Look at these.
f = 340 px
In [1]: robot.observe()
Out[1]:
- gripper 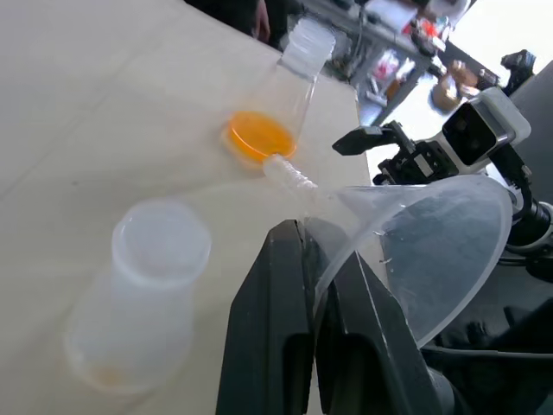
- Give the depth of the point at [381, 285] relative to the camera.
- 6.7 centimeters
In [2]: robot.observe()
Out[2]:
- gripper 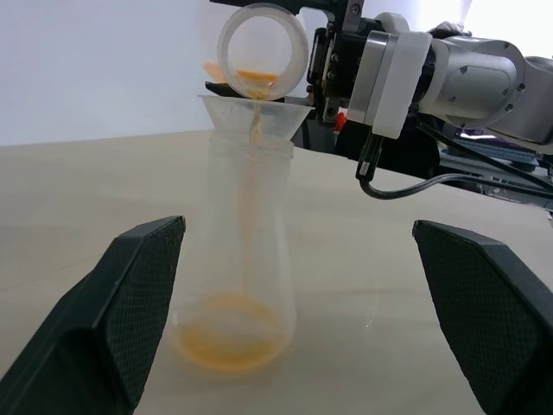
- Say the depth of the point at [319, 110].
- 21.4 centimeters
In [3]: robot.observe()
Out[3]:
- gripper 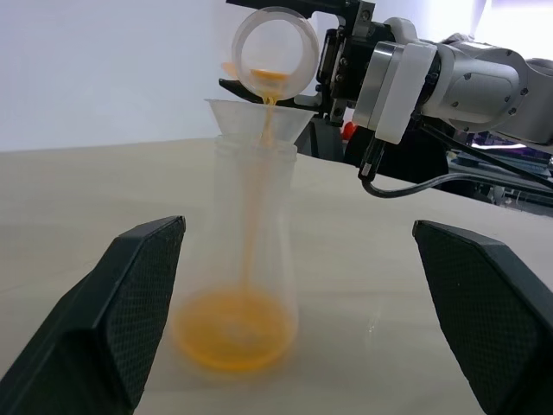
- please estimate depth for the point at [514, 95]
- 22.6 centimeters
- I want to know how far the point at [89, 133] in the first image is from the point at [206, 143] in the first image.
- 11.8 centimeters
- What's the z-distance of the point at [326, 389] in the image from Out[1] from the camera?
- 6.6 centimeters
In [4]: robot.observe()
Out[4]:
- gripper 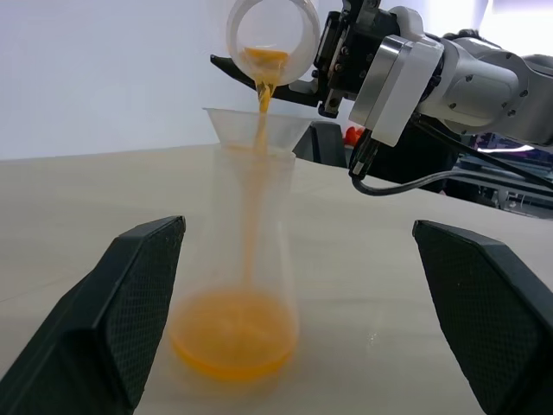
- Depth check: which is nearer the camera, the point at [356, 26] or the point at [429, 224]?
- The point at [429, 224]
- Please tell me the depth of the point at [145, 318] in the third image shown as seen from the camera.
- 7.2 centimeters
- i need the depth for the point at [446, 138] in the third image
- 27.3 centimeters
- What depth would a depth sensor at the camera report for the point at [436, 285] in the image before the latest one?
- 8.8 centimeters
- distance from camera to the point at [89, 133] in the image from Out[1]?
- 32.2 centimeters
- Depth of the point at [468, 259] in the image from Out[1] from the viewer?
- 12.1 centimeters
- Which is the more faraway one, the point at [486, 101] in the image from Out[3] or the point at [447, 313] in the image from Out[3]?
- The point at [486, 101] in the image from Out[3]
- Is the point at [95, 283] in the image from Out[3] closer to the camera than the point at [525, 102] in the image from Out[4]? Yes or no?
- Yes
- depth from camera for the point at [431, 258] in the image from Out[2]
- 9.0 centimeters
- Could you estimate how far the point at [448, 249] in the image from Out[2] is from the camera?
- 8.3 centimeters
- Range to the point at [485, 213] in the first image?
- 11.3 centimeters
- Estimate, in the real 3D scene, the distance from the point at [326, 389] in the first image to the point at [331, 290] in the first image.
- 2.0 centimeters
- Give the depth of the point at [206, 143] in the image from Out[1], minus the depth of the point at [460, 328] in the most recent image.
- 31.0 centimeters
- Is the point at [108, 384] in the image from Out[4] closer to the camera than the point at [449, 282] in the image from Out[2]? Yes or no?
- Yes
